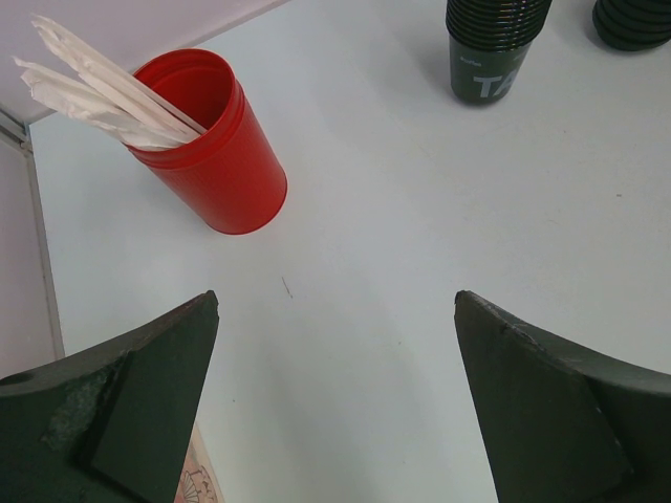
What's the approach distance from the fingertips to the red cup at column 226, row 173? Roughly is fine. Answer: 19 centimeters.
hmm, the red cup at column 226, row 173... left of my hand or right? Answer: Left.
